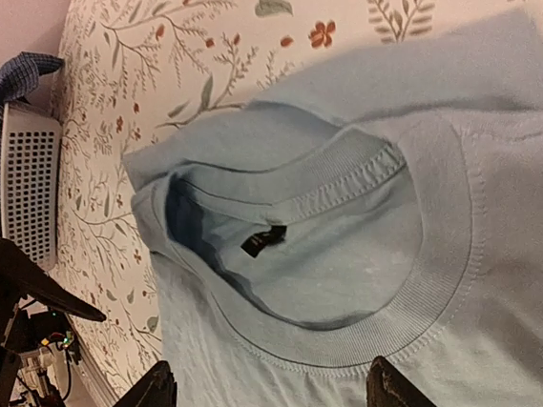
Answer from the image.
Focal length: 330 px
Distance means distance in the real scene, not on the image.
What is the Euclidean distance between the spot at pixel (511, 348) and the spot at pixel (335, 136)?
about 10.8 centimeters
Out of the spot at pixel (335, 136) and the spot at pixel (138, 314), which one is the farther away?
the spot at pixel (138, 314)
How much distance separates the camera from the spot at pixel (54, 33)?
about 52.0 centimeters
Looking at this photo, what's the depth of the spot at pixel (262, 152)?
about 15.3 centimeters
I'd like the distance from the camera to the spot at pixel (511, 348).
about 8.8 centimeters
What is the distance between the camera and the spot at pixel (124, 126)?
about 29.5 centimeters
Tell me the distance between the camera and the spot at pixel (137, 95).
about 27.7 centimeters
